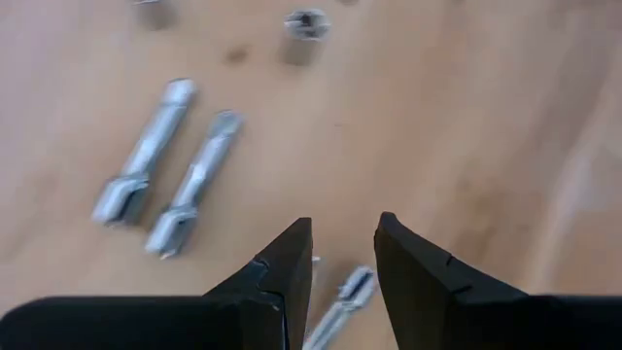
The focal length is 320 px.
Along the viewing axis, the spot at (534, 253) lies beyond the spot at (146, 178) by 45 mm.
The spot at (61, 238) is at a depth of 132 mm.
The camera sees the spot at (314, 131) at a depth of 161 mm.
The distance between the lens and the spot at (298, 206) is 156 mm.
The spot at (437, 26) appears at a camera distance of 183 mm.
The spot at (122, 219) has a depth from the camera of 135 mm.
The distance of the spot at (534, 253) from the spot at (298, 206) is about 143 mm.
